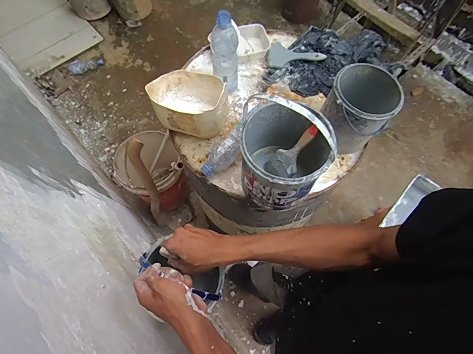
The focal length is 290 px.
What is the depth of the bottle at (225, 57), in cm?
72.4
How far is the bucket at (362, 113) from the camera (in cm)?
69.2
